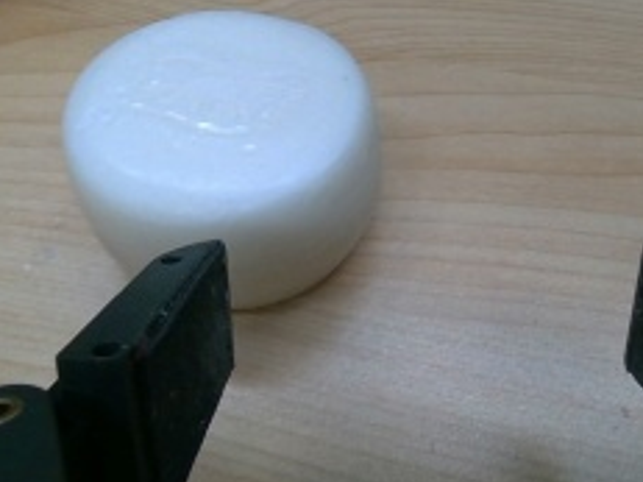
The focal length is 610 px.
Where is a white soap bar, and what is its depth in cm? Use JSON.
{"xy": [218, 126], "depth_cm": 11.7}
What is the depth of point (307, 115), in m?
0.12
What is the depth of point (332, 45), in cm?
13.4
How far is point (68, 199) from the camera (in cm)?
15.2
